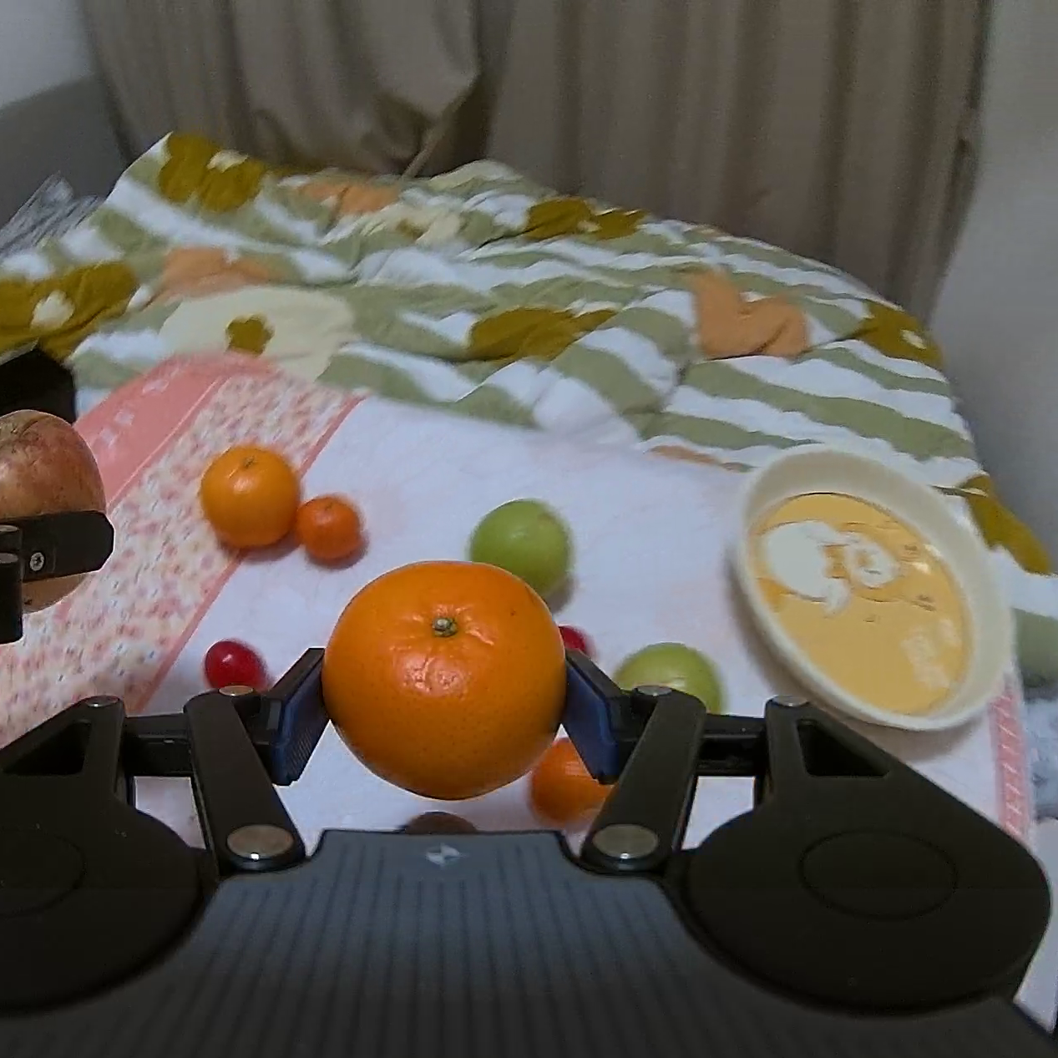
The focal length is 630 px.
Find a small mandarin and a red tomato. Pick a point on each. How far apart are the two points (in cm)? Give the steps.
Small mandarin: at (330, 527), depth ~ 32.5 cm
Red tomato: at (232, 662), depth ~ 26.5 cm
Gap across the image ~ 7.0 cm
Depth gap = 32.5 - 26.5 = 6.0 cm
Straight-line distance = sqrt(gap across the image**2 + depth gap**2) = sqrt(7.0**2 + 6.0**2) = 9.2 cm
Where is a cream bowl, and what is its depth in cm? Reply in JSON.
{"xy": [825, 458], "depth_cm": 34.7}
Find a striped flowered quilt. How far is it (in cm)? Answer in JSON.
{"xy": [516, 276], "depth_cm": 93.9}
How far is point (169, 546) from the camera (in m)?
0.347
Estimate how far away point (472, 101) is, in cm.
117.9
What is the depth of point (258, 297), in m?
0.838
